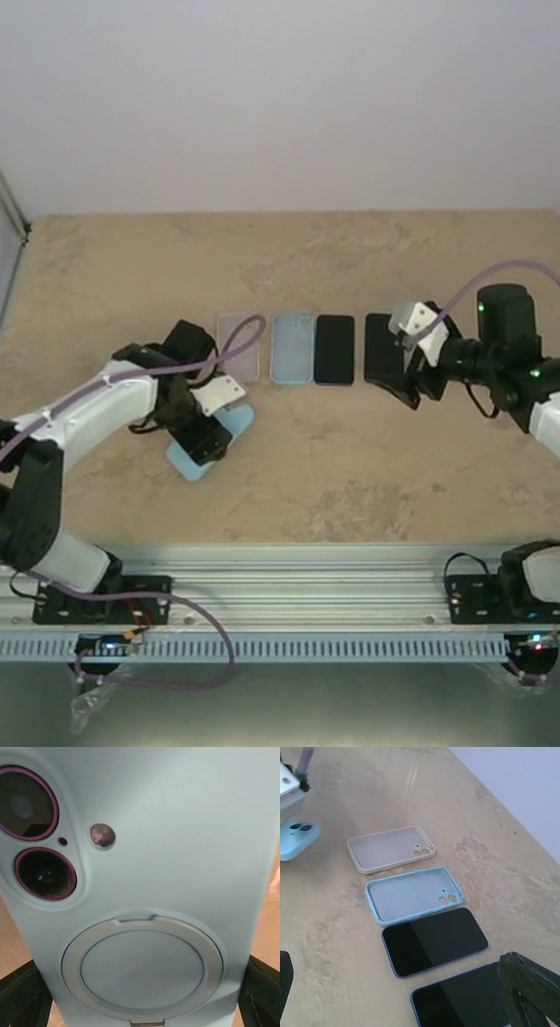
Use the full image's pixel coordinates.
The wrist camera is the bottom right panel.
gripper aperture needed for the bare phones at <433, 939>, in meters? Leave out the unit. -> 0.069
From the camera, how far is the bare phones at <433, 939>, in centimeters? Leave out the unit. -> 31.8
